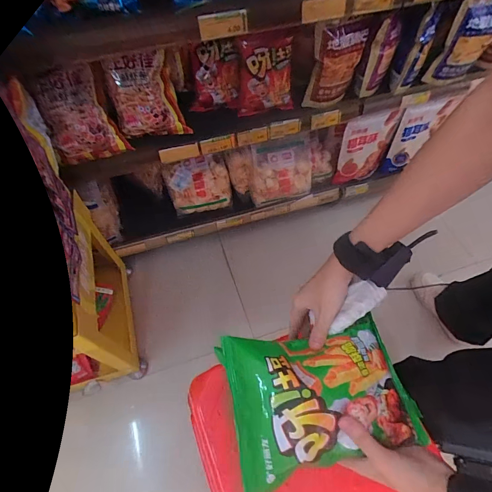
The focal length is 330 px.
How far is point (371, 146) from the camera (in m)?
0.96
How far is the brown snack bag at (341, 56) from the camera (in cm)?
75.5
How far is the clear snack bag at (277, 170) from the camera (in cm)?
97.5
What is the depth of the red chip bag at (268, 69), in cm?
75.5
